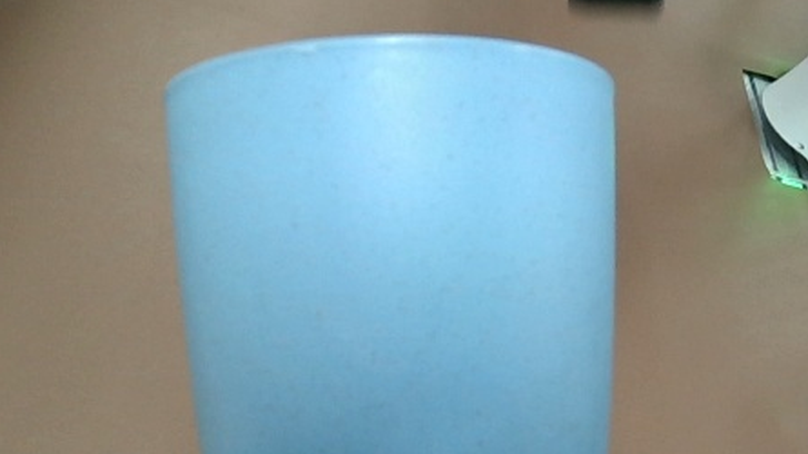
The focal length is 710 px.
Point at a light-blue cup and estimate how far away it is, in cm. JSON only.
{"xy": [394, 200], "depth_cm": 9.2}
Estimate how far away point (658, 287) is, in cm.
70.0
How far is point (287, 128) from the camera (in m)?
0.091
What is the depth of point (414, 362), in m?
0.095
